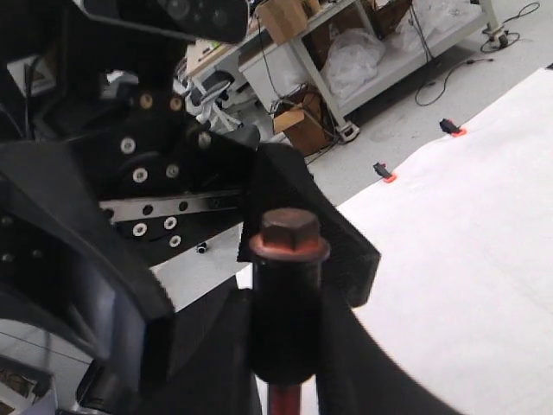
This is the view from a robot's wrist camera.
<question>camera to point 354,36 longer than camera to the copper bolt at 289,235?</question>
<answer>yes</answer>
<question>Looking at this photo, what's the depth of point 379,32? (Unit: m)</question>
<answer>2.702</answer>
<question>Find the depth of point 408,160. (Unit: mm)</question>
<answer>692</answer>
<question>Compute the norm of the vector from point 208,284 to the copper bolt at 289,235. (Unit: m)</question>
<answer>2.166</answer>
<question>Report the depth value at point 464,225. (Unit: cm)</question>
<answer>52.6</answer>
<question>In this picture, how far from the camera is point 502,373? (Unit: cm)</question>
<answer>37.7</answer>
